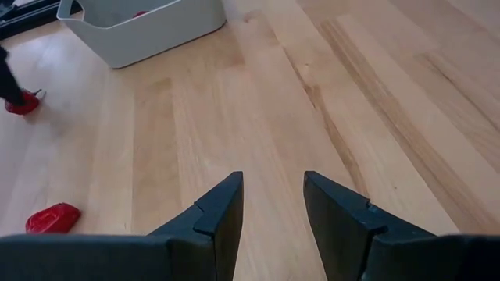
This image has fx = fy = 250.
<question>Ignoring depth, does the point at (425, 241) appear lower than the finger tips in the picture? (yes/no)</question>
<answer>Yes.</answer>
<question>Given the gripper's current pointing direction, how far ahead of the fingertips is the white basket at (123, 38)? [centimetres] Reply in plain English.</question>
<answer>Estimated 23.7 cm.</answer>
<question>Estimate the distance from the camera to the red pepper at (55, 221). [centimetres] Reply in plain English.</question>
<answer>I'd estimate 21.3 cm.</answer>
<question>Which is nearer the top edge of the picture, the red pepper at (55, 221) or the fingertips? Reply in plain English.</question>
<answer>The fingertips are closer to the top edge than the red pepper at (55, 221).</answer>
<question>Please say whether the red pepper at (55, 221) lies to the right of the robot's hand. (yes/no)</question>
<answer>no</answer>
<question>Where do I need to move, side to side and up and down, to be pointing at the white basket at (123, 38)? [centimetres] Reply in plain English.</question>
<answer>Shift 16.8 cm to the left and 7.1 cm up.</answer>
